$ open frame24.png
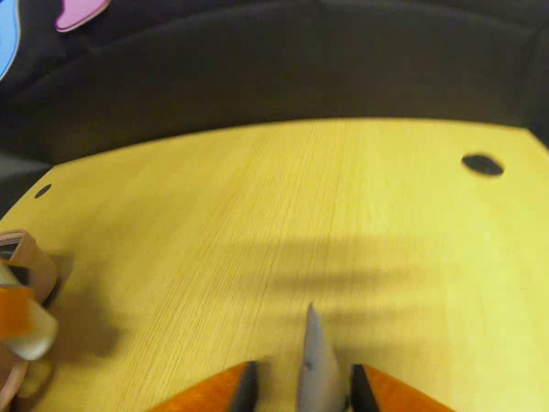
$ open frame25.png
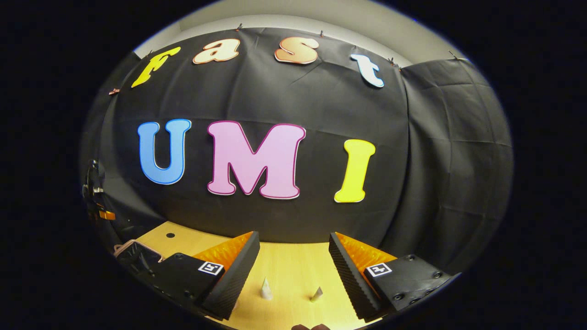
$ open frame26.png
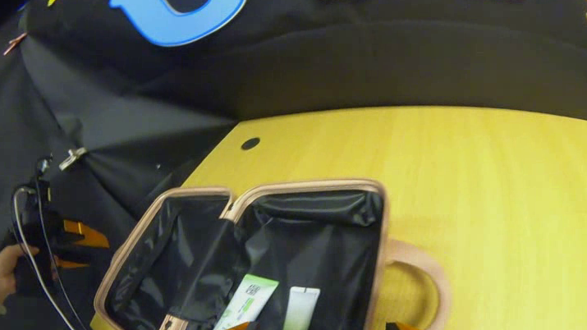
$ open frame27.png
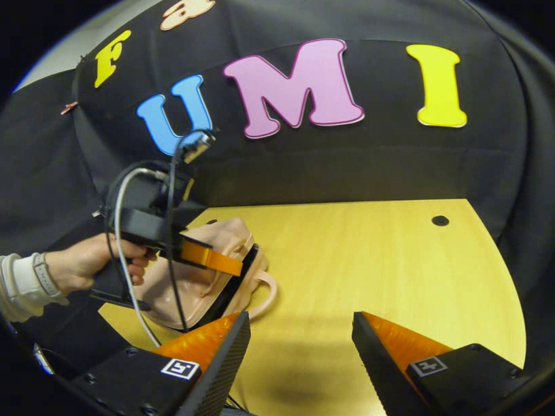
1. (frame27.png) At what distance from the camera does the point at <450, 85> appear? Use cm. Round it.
Looking through the camera, the point at <450, 85> is about 36 centimetres away.
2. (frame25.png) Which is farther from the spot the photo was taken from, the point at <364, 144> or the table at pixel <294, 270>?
Of the point at <364, 144> and the table at pixel <294, 270>, the more distant from the viewpoint is the point at <364, 144>.
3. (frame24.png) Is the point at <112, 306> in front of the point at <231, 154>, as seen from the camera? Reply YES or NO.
YES
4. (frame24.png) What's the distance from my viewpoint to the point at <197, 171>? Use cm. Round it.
From where the picture was taken, the point at <197, 171> is about 41 centimetres away.
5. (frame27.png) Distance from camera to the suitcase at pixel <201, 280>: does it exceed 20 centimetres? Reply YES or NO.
YES
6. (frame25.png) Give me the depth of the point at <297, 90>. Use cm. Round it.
The scene depth at the point at <297, 90> is 50 centimetres.
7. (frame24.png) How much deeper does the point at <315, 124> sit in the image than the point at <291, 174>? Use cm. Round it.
The point at <315, 124> is farther from the camera than the point at <291, 174> by 11 centimetres.
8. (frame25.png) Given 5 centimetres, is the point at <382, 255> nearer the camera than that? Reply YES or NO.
NO
